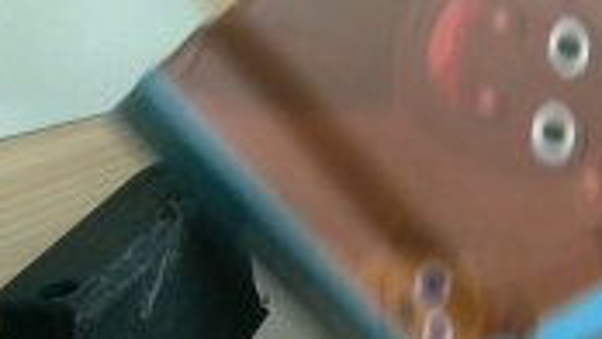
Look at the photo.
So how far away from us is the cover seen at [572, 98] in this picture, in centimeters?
9.6
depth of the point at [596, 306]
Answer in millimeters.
96
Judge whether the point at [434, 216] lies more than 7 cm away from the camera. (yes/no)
yes
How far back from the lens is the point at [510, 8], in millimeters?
88
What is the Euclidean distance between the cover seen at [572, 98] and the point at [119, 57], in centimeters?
17.4
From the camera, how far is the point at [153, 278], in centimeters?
7.9
